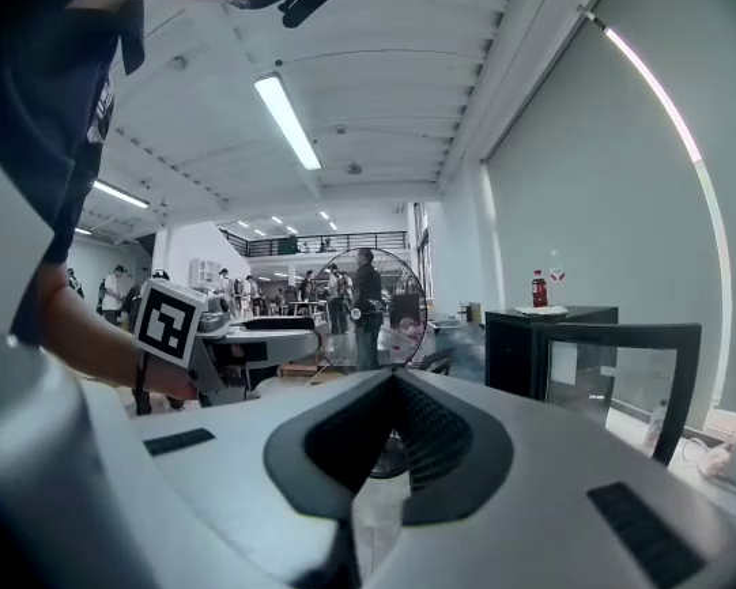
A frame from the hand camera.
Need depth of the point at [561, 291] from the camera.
~1.9 ft.
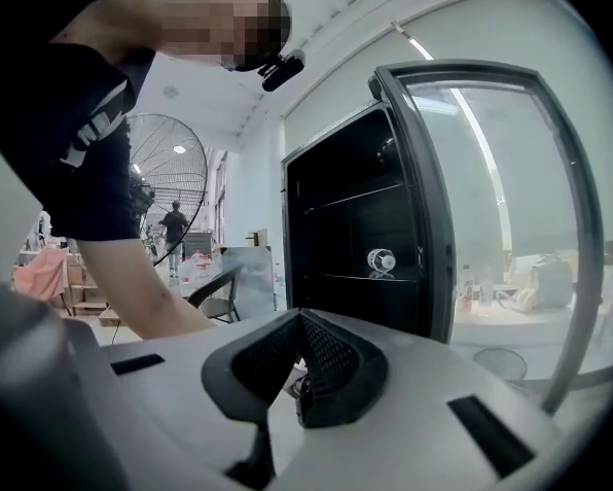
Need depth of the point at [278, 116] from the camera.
~5.9 ft.
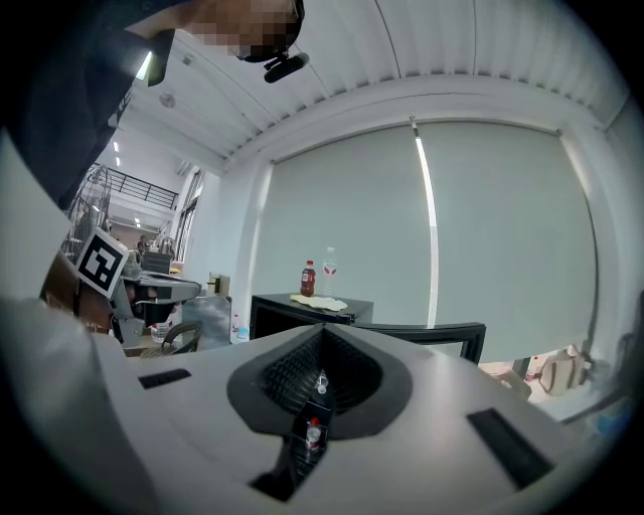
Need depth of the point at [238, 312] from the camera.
~5.0 ft.
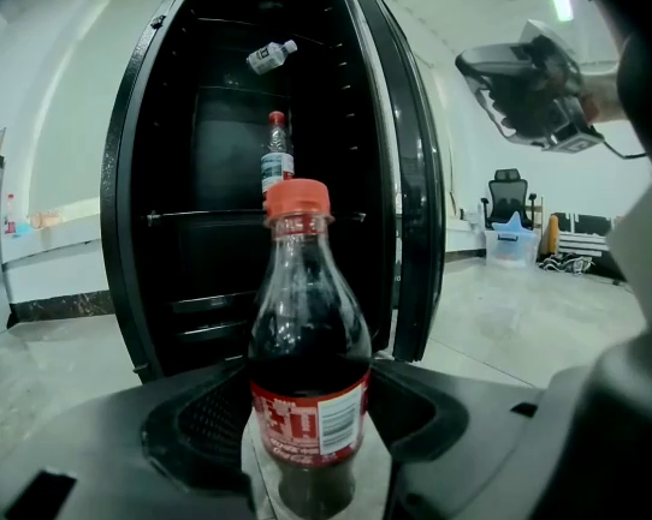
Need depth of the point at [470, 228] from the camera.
~5.5 ft.
